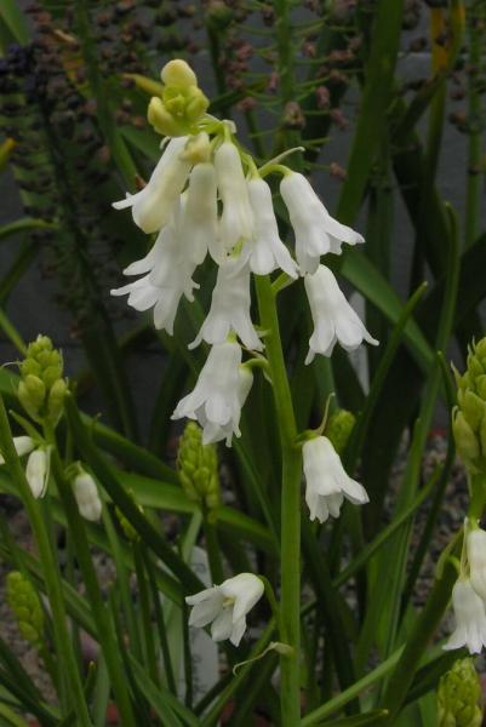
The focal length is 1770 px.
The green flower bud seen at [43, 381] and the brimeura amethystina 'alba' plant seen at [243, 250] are 6 cm apart.
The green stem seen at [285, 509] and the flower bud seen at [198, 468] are 5 cm apart.
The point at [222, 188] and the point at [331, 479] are 5 cm apart.
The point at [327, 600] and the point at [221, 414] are 10 cm apart.
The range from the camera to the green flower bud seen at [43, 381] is 29 cm.
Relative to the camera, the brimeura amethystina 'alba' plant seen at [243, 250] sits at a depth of 24 cm.
